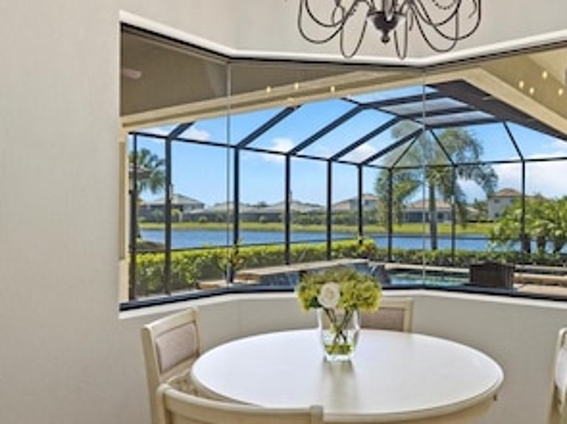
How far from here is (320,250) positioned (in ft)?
11.8

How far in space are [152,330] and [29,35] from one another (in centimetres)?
121

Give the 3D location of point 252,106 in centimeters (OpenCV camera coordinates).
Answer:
(-16, -60, 338)

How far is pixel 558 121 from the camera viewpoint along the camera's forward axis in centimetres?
296

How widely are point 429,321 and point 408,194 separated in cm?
78

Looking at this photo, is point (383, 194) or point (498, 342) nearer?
point (498, 342)

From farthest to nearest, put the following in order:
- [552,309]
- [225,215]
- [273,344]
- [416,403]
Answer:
[225,215]
[552,309]
[273,344]
[416,403]

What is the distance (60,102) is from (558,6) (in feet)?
7.73

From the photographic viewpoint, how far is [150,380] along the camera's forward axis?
2.02m

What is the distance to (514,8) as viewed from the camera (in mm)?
2987

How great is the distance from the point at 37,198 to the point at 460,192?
2240mm

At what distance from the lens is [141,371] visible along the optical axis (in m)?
2.74

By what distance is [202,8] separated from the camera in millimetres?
3030

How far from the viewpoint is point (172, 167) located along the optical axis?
119 inches

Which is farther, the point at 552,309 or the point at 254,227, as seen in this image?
the point at 254,227

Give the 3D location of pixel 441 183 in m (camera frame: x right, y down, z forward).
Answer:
(0.94, -0.17, 3.43)

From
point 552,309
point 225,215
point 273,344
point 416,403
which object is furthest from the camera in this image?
point 225,215

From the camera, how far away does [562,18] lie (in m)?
2.81

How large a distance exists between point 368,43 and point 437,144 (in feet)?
2.35

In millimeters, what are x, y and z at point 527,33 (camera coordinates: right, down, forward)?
(1258, -917, 2936)

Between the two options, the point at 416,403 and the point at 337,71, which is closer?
the point at 416,403

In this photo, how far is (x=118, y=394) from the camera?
2633 mm

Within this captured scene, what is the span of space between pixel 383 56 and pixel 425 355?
1.89 m
